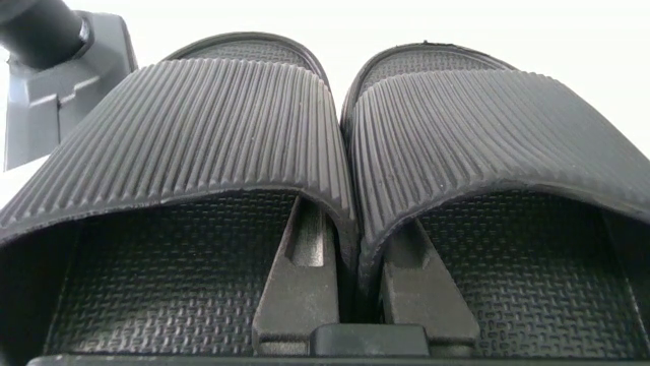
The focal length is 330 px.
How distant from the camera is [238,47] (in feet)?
0.59

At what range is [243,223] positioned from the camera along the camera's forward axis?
110 millimetres

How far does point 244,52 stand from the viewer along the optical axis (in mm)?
175
